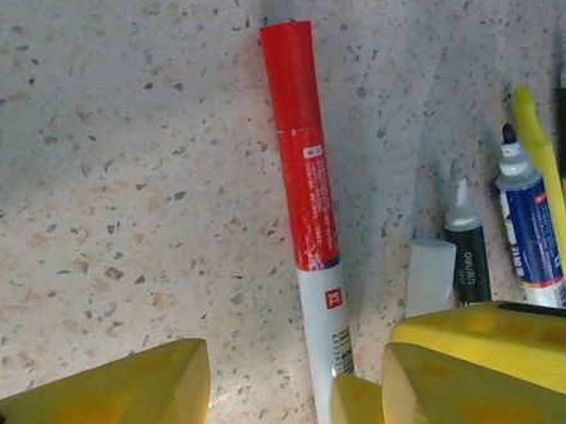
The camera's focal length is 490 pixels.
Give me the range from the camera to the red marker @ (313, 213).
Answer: 15.2 centimetres.
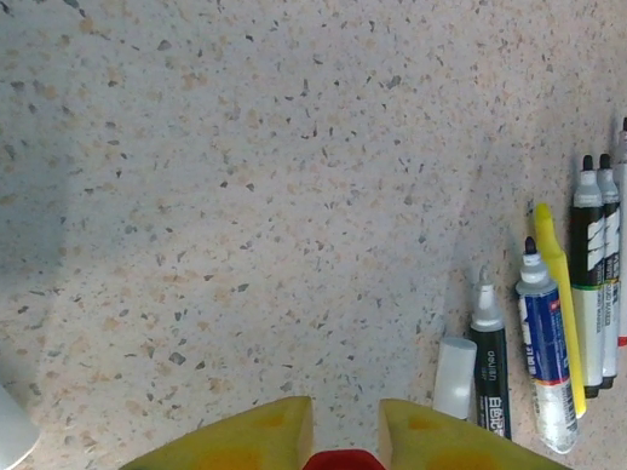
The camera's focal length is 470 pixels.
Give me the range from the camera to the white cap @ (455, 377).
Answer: 18.8 centimetres.
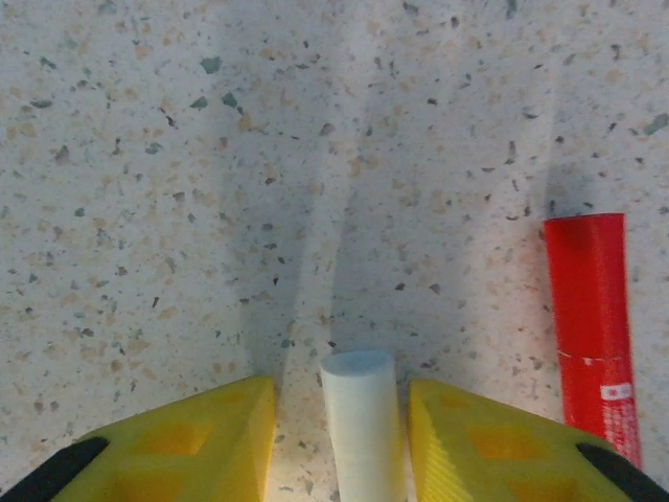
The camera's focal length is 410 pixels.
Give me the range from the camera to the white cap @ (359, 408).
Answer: 8.3 centimetres.
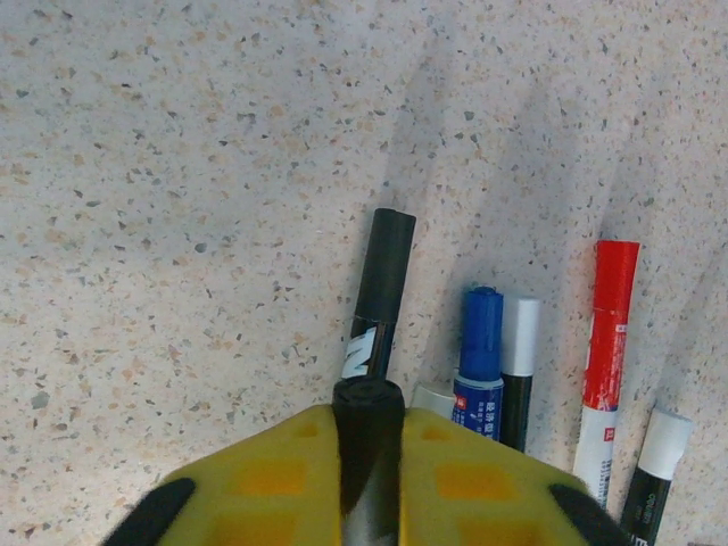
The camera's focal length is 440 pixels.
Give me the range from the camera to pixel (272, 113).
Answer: 14.3 centimetres.
